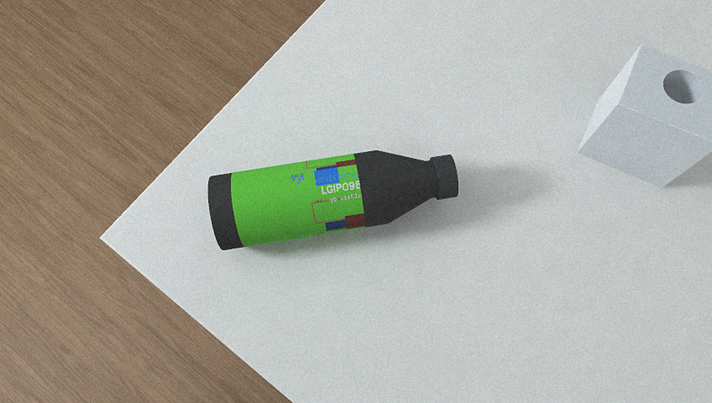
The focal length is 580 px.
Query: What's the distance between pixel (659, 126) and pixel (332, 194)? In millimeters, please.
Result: 210mm
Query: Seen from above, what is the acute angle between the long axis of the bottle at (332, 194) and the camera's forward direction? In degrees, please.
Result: 83 degrees
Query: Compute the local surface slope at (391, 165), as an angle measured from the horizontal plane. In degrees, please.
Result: 26 degrees
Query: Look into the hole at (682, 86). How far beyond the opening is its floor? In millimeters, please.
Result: 20mm
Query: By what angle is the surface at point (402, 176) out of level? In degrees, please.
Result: 23 degrees
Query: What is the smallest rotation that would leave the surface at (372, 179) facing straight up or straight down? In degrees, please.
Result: 7 degrees
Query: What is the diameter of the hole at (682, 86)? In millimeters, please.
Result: 24mm
